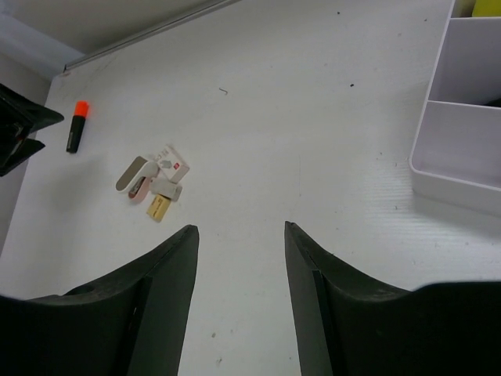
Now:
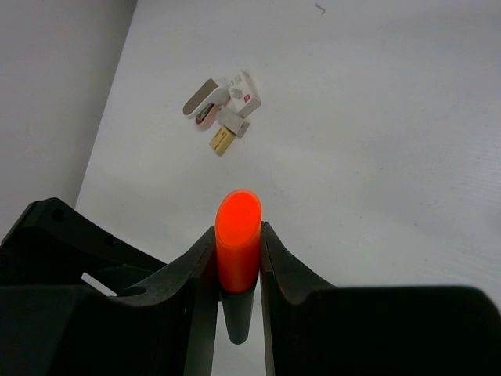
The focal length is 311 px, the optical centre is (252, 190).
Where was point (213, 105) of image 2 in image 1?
[144, 178]
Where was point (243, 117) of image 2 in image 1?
[176, 182]
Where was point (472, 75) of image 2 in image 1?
[340, 119]
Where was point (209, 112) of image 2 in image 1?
[141, 185]
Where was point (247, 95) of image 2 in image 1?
[176, 164]
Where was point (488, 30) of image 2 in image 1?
[340, 92]
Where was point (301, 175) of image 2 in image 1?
[238, 217]
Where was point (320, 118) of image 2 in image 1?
[243, 169]
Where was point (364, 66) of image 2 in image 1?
[267, 126]
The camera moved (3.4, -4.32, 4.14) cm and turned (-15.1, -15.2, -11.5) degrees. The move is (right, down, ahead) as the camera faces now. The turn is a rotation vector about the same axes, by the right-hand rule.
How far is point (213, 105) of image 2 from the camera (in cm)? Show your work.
In image 1: (144, 178)
Lens distortion: small
Corrected for the turn = (144, 178) rotated by (15.1, 15.2, 11.5) degrees = (240, 83)
Parallax in x = 240 - 213 = 27 px
Pixels from centre = 240 - 252 = -12 px
Depth = (focal length * move right - pixels from centre * move ahead) / parallax = (311 * 3.4 - (-12) * 4.14) / 27 = (1057.4 - (-49.68)) / 27 = 1107.08 / 27 = 41.0 cm
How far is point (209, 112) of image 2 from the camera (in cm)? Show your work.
In image 1: (141, 185)
Lens distortion: small
Corrected for the turn = (141, 185) rotated by (15.1, 15.2, 11.5) degrees = (236, 89)
Parallax in x = 236 - 209 = 27 px
Pixels from centre = 236 - 252 = -16 px
Depth = (focal length * move right - pixels from centre * move ahead) / parallax = (311 * 3.4 - (-16) * 4.14) / 27 = (1057.4 - (-66.24)) / 27 = 1123.64 / 27 = 41.6 cm
